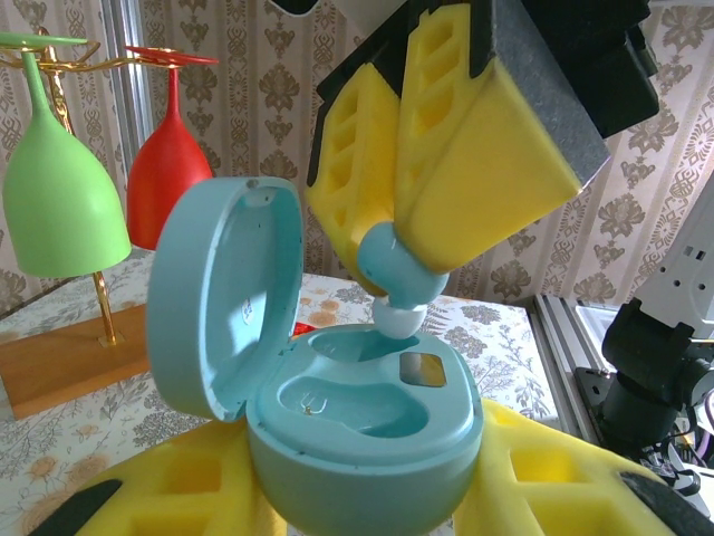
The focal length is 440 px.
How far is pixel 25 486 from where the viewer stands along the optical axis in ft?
1.18

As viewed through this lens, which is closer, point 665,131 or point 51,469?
point 51,469

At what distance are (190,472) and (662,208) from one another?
0.78 meters

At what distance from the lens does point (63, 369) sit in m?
0.46

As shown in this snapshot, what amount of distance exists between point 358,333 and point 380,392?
0.076 ft

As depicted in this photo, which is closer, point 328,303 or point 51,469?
point 51,469

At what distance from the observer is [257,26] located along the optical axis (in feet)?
2.17

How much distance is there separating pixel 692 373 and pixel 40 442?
594 millimetres

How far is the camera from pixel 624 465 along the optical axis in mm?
64

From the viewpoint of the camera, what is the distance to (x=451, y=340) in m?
0.61

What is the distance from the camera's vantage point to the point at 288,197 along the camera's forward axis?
0.09 metres

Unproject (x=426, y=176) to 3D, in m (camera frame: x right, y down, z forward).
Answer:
(0.013, -0.018, 0.085)

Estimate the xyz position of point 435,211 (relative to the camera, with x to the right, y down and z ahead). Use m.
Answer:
(0.015, -0.011, 0.085)

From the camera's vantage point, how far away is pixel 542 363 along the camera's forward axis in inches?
23.15

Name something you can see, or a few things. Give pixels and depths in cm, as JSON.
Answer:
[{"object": "open case", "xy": [368, 441], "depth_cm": 5.9}, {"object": "earbud", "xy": [391, 267], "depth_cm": 8.8}]

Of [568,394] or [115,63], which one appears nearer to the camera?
[115,63]

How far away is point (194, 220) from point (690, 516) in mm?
73

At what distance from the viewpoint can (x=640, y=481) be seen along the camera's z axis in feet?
0.20
